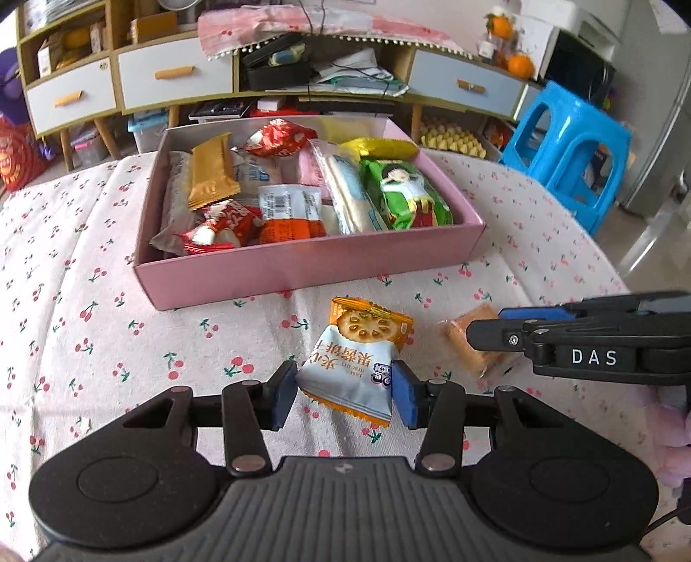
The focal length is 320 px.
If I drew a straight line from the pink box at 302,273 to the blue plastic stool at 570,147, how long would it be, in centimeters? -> 91.8
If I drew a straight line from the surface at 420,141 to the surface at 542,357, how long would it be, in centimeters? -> 119.4
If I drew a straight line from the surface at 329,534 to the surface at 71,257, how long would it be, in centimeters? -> 29.9
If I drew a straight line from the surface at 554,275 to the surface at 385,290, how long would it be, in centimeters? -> 19.4
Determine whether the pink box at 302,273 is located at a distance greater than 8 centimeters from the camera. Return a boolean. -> true
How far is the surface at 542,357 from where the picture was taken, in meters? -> 0.110
